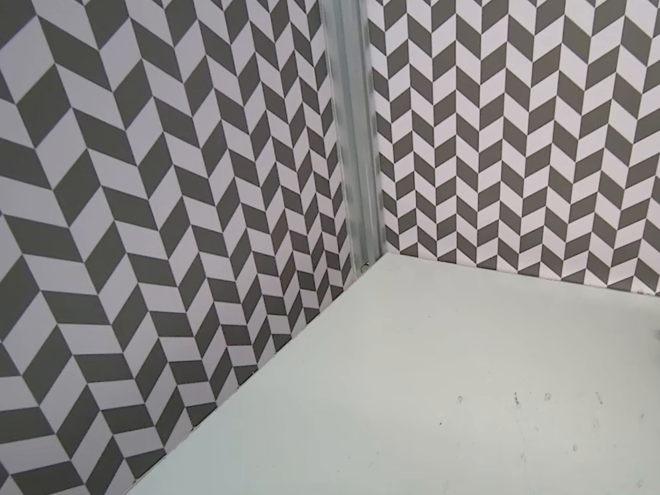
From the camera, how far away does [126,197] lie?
319 mm

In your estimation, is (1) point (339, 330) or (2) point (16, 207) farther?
(1) point (339, 330)

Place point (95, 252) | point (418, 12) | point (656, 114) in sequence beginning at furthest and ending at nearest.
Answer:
point (418, 12) → point (656, 114) → point (95, 252)

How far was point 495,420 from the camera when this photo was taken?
271 mm

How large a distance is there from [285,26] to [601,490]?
41.5cm

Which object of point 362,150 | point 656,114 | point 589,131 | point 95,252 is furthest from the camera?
point 362,150

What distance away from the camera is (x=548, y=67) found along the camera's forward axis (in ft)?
1.28

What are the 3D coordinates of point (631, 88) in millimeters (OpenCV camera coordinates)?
(265, -134, 353)

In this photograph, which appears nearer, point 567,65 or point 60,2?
point 60,2

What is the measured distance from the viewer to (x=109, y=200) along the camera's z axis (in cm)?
31.1

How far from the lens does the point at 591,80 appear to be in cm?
37.1

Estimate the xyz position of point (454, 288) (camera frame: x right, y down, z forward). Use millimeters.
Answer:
(122, 38, 416)

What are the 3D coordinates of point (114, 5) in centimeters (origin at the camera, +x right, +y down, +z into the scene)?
(-11.2, -12.3, 29.9)

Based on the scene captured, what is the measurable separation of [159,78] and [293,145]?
0.15 m

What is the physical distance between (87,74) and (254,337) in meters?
0.23

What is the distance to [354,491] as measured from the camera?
24.7 cm

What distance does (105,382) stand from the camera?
1.055 ft

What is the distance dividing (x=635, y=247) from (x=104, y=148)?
439 mm

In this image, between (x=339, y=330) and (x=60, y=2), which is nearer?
(x=60, y=2)

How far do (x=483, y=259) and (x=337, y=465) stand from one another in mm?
304

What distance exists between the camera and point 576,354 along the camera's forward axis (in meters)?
0.31

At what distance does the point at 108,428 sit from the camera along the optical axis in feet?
1.07

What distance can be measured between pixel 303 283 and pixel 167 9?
0.26 m
